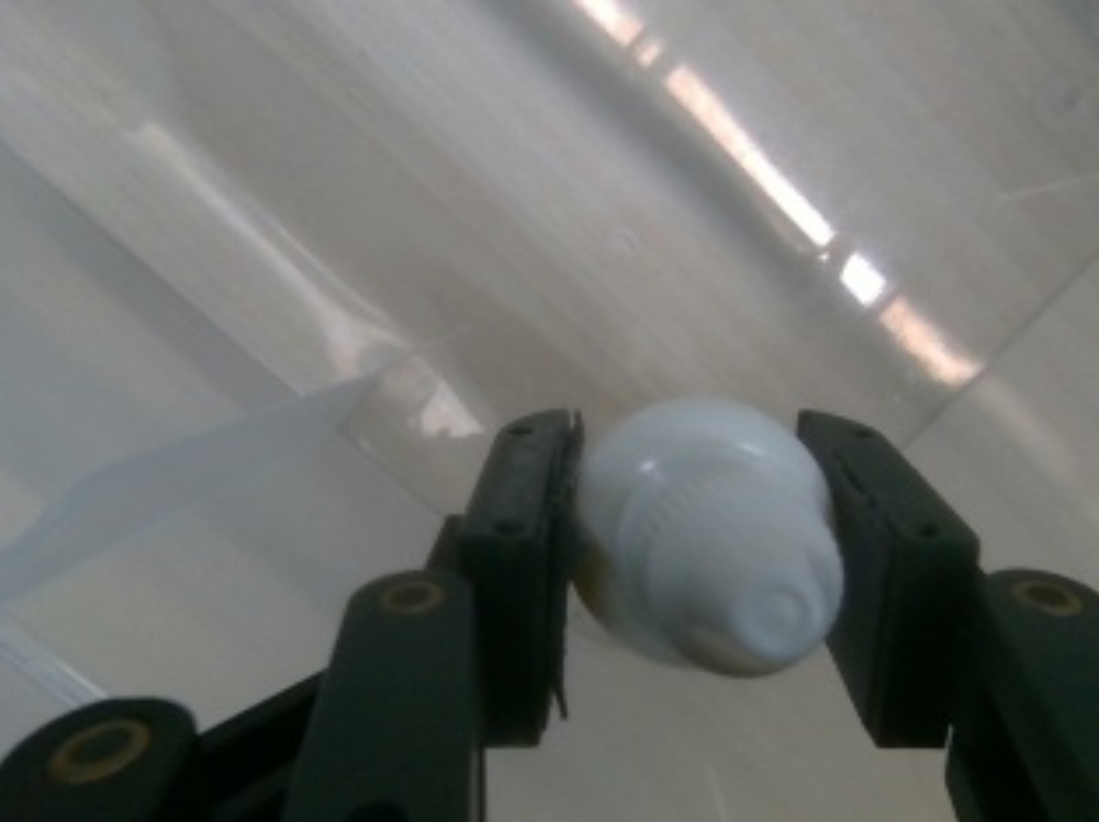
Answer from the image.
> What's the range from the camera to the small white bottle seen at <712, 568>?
Estimated at 0.070 metres.
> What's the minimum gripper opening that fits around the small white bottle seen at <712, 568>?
I'd put it at 0.025 metres.
